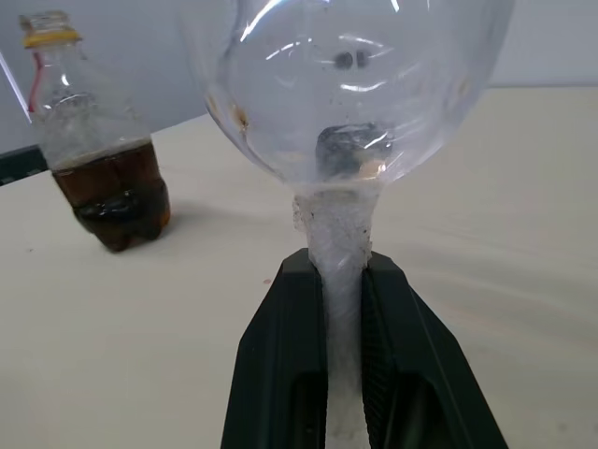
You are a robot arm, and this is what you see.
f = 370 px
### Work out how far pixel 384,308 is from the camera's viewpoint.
Somewhere near 2.7 in.

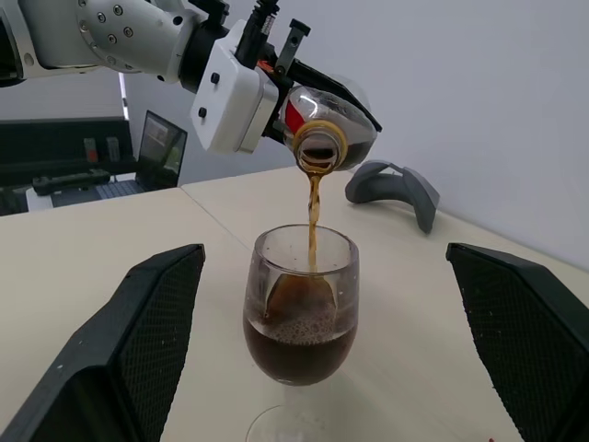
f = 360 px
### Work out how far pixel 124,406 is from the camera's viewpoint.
Somewhere near 2.4 in.

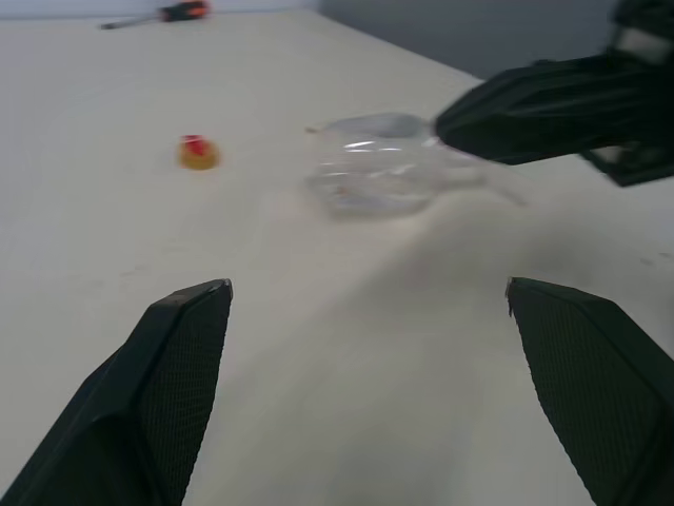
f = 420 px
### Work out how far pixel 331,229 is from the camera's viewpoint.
Somewhere near 11.6 in.

